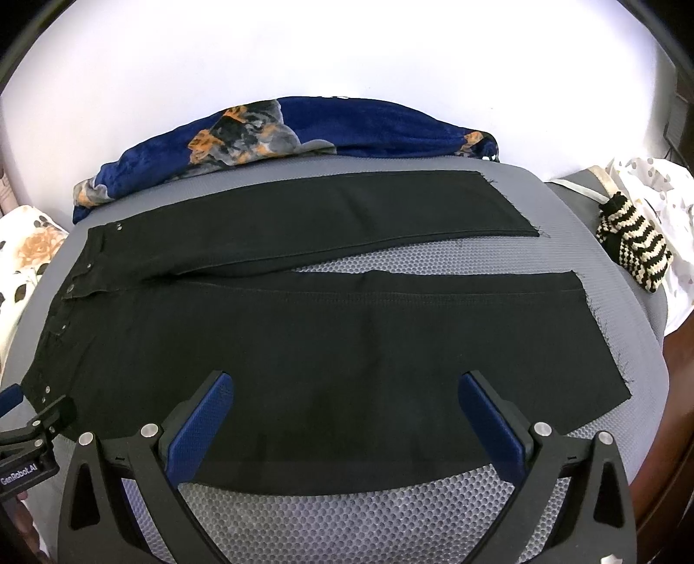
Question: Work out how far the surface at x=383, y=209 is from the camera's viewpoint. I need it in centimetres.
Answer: Around 34.2 cm.

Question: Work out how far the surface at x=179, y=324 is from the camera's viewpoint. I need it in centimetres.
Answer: Around 22.7 cm.

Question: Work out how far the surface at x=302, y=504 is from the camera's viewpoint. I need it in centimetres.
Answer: Around 13.8 cm.

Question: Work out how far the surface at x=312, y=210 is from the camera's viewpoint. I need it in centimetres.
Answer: Around 34.3 cm.

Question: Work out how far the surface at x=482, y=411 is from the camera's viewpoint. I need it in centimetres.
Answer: Around 8.4 cm.

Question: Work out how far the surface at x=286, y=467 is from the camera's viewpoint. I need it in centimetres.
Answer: Around 15.4 cm.

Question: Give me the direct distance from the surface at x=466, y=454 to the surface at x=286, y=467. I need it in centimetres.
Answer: Estimated: 12.9 cm.

